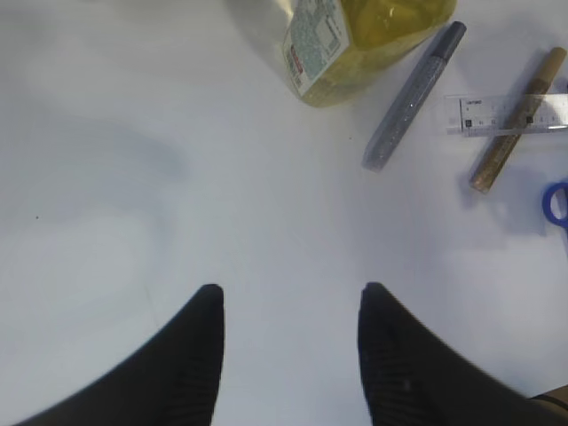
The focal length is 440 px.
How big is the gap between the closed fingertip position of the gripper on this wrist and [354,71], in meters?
0.166

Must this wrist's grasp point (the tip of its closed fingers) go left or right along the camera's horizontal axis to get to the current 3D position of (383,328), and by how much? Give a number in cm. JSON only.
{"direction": "right", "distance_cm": 1.9}

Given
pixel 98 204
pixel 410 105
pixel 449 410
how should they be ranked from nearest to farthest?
pixel 449 410 < pixel 98 204 < pixel 410 105

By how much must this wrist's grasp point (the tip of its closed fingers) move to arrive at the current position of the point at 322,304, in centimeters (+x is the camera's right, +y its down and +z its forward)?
(2.5, 4.6, 19.8)

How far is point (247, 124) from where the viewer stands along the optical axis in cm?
31.4

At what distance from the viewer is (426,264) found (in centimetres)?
33.2

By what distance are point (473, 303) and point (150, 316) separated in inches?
9.42

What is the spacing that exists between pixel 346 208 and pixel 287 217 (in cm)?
4.5

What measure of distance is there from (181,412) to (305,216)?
9.66 inches

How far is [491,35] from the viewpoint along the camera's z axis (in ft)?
1.137

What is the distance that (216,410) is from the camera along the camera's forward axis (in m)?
0.305

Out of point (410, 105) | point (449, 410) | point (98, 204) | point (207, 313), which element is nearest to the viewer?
point (449, 410)

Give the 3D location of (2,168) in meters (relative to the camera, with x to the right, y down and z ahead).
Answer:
(-0.185, -0.020, 0.289)

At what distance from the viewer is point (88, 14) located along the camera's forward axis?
30.0cm

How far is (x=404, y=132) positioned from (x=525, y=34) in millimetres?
135

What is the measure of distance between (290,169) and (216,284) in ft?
0.320

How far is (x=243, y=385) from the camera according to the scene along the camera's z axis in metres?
0.308

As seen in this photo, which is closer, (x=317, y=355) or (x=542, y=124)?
(x=317, y=355)

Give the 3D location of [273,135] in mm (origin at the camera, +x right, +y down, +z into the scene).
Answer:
(-8, -46, 317)

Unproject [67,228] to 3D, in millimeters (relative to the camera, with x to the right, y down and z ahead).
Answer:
(-145, 20, 294)

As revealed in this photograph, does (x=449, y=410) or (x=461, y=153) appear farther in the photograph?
(x=461, y=153)

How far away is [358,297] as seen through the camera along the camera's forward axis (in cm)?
32.3

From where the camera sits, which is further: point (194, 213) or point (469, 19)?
point (469, 19)

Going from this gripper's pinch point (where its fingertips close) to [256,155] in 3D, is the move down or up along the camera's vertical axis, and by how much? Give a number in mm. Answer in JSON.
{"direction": "up", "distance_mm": 63}

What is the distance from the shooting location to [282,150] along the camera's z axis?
0.318 metres

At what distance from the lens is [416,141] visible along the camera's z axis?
33.4 cm

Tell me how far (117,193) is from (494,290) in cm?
28.9
